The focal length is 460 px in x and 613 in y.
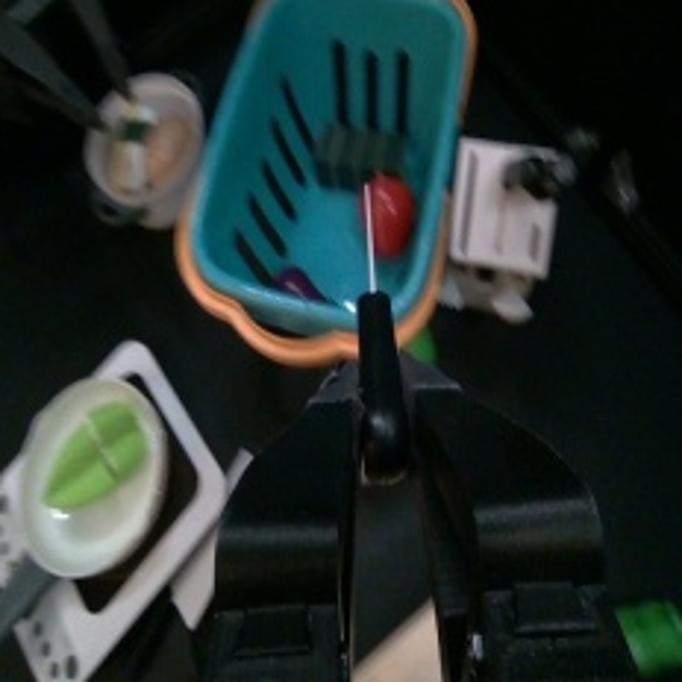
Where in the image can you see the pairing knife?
(371, 254)

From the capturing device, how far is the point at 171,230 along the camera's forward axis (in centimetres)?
50.4

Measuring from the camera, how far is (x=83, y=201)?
0.529m

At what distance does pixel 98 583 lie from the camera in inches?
14.94

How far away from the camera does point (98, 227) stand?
1.692 feet

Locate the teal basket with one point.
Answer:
[298,127]
